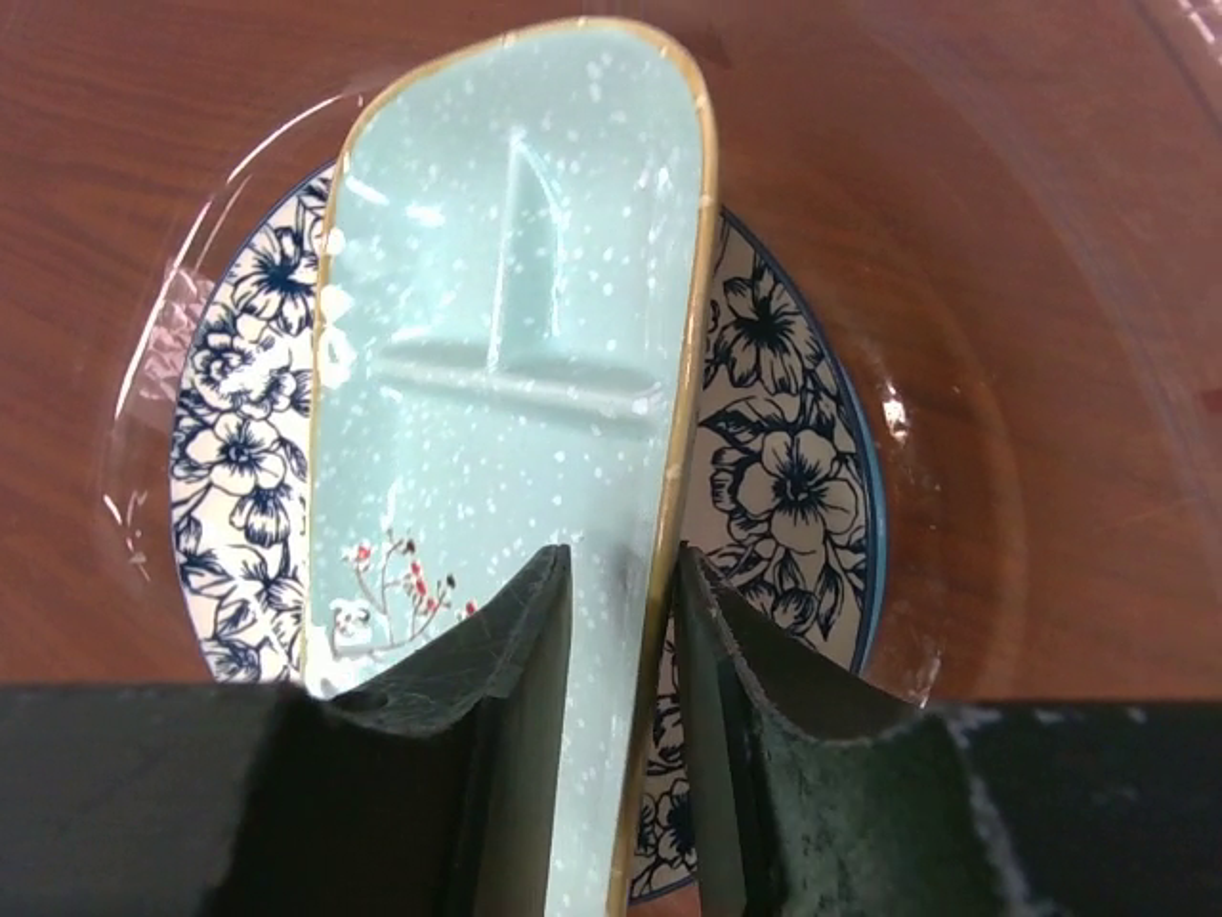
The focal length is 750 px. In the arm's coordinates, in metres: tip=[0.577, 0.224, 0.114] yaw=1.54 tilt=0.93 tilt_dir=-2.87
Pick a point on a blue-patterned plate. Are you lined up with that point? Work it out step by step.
Blue-patterned plate: pixel (787, 495)
Spot straight below the gripper: (625, 558)
Gap right in the image ≈ 0.025 m
Gap up in the image ≈ 0.011 m
Image right, in the arm's axes = (cos(yaw), sin(yaw)) = (cos(1.54), sin(1.54)) = (0.031, 1.000)
Image up, in the arm's axes = (-sin(yaw), cos(yaw)) = (-1.000, 0.031)
Move = gap right × image right + gap up × image up = 0.025 × (0.031, 1.000) + 0.011 × (-1.000, 0.031) = (-0.010, 0.025) m
Target = tip + move = (0.577, 0.224) + (-0.010, 0.025) = (0.567, 0.249) m
Length of the move = √((-0.010)² + 0.025²) = 0.027 m
Lined up (within 0.02 m)? 0.027 ≥ 0.02, so no
